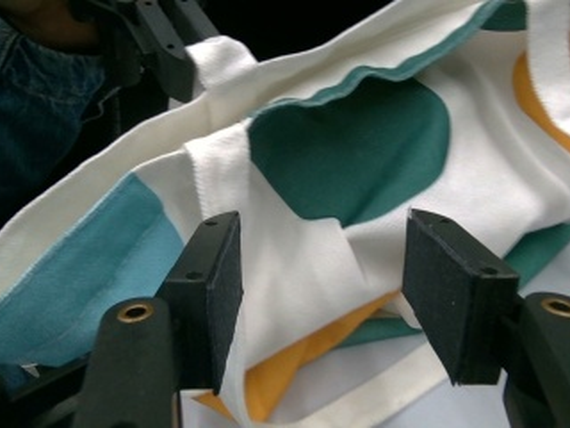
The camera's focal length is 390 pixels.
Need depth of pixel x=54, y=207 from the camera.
It's roughly 14.6 centimetres from the lens.
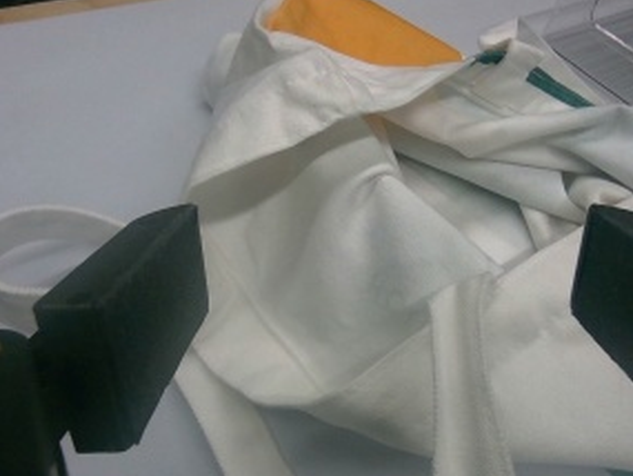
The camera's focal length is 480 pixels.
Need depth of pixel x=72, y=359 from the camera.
It's roughly 7.1 centimetres from the lens.
